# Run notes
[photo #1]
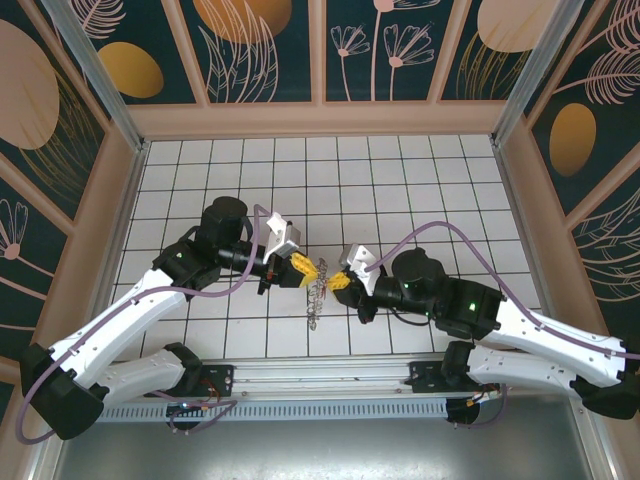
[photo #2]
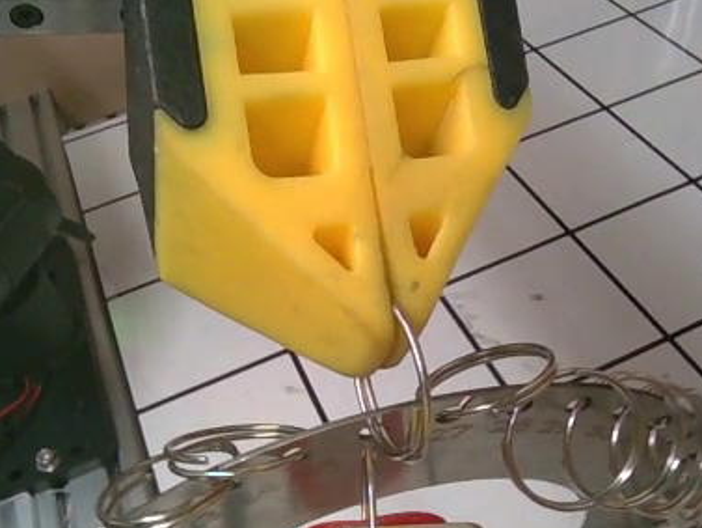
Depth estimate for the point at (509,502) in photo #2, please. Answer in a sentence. I'd say 36.5cm.
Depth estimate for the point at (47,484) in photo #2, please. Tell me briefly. Around 40.0cm.
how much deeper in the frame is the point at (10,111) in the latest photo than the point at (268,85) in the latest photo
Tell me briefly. Estimated 58.4cm.
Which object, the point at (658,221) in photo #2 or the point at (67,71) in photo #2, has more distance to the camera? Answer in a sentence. The point at (67,71) in photo #2, it's more distant.
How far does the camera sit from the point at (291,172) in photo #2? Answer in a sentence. The depth is 10.0cm.
